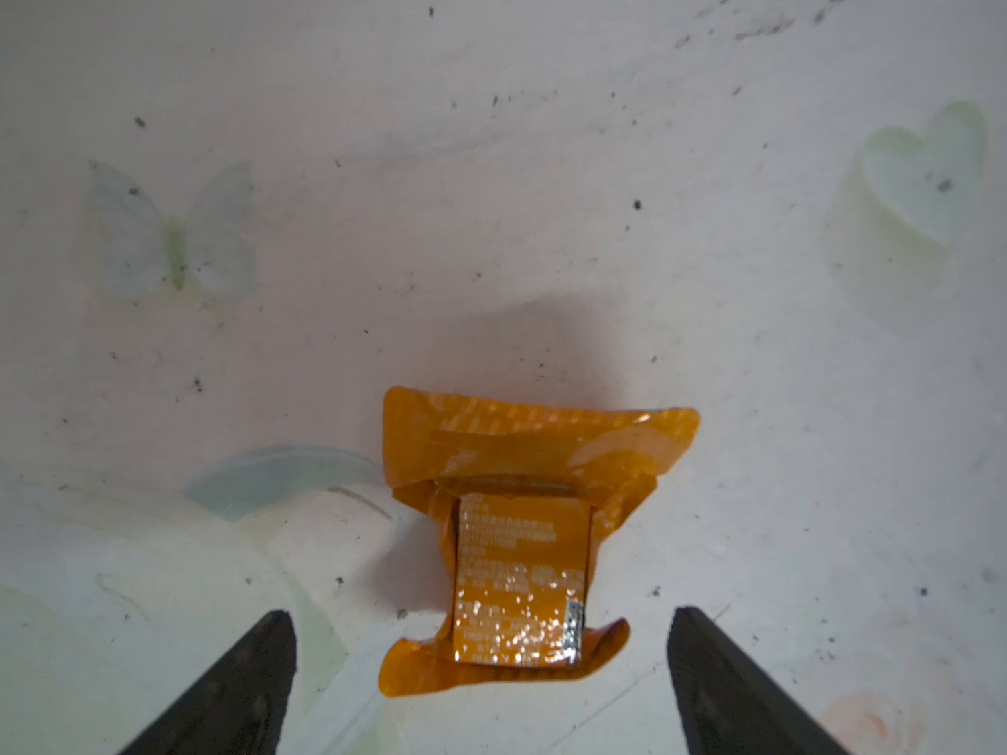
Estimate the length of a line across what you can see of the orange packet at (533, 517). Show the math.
Physical span: about 6.4 cm
Opposite edges: (522, 680), (542, 406)
Apparent span = sqrt((542 - 522)^2 + (680 - 406)^2) = 275 px
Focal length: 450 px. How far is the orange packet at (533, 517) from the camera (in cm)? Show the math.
Distance from the camera = focal length * physical span / apparent span = 450 * 6.4 / 275 = 10.5 cm
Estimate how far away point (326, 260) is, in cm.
11.8
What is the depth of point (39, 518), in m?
0.123
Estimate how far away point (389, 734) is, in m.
0.132
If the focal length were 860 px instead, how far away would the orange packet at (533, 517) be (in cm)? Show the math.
Distance from the camera = focal length * physical span / apparent span = 860 * 6.4 / 275 = 20.0 cm
